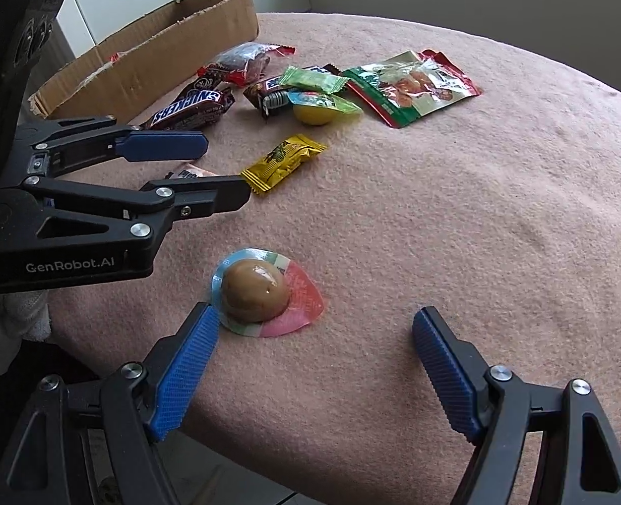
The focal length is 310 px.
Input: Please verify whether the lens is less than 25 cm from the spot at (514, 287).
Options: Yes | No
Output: Yes
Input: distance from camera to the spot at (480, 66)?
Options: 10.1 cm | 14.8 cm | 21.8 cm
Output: 21.8 cm
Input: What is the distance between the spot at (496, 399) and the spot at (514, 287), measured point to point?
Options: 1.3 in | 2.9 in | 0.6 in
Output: 2.9 in
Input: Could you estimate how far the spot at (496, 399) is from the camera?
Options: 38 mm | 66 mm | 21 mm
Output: 66 mm
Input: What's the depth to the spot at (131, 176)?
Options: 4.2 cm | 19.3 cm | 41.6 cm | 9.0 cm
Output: 19.3 cm
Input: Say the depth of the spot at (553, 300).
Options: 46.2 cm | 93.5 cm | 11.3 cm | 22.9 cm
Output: 11.3 cm
